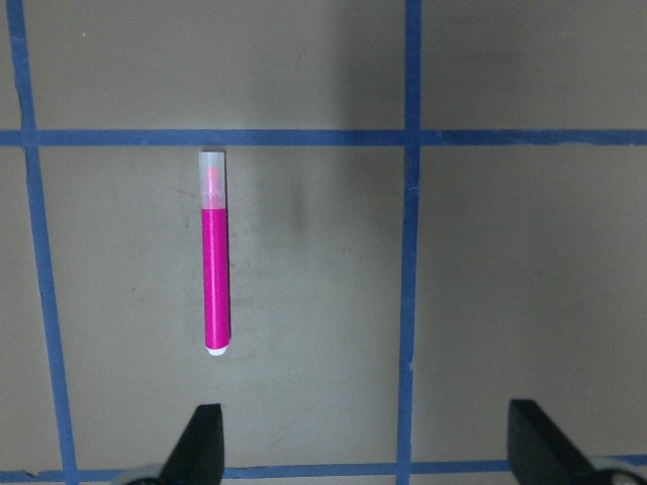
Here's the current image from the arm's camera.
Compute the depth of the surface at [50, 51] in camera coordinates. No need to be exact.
The surface at [50, 51] is at a depth of 283 mm.

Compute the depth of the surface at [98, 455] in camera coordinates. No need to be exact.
The surface at [98, 455] is at a depth of 337 mm.

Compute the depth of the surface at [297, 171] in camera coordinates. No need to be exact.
The surface at [297, 171] is at a depth of 303 mm.

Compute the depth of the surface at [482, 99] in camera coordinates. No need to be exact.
The surface at [482, 99] is at a depth of 298 mm.

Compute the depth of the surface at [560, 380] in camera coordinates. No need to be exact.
The surface at [560, 380] is at a depth of 340 mm.

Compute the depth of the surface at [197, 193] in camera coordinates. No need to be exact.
The surface at [197, 193] is at a depth of 303 mm.

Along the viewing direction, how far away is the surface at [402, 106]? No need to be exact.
The surface at [402, 106] lies at roughly 298 mm from the camera.

